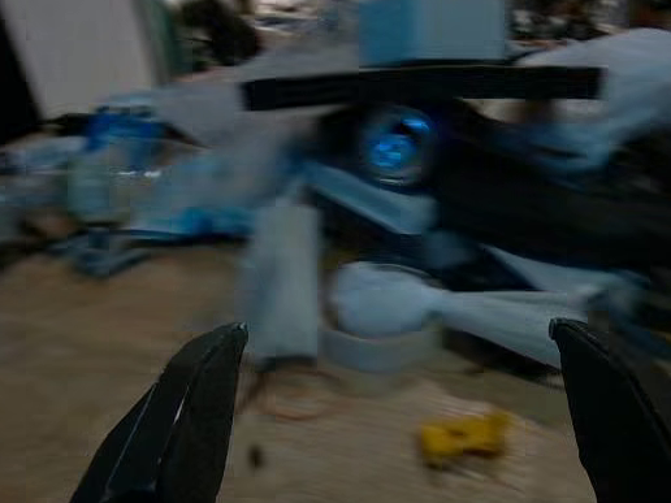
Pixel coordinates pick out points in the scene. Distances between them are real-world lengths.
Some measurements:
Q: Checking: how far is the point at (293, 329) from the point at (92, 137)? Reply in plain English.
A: It's about 44.8 cm.
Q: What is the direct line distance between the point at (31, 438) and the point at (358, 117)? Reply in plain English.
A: Roughly 27.8 cm in a straight line.
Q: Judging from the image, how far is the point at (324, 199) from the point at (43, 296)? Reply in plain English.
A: About 21.9 cm.
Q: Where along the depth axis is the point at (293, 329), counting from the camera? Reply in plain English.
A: Roughly 29.7 cm.
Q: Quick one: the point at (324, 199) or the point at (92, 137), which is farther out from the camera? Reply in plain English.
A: The point at (92, 137) is farther.
